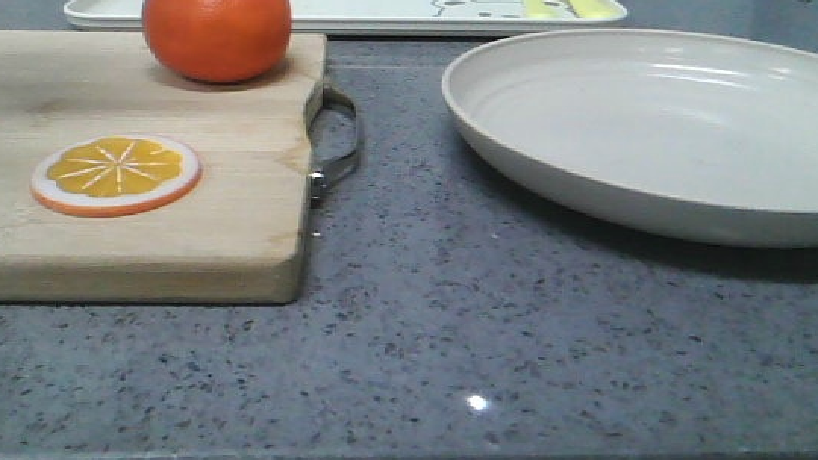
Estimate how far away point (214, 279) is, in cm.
22.0
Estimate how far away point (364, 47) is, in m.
0.483
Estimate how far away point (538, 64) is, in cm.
38.9
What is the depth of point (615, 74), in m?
0.393
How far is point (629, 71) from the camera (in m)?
0.393
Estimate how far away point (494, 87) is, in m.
0.369
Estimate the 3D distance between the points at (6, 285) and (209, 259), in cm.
6.2
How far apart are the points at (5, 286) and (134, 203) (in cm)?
4.5
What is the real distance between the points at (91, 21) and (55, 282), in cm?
29.7
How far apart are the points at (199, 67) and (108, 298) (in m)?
0.141
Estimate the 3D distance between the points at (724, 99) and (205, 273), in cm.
28.1
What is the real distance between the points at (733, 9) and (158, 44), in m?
0.681
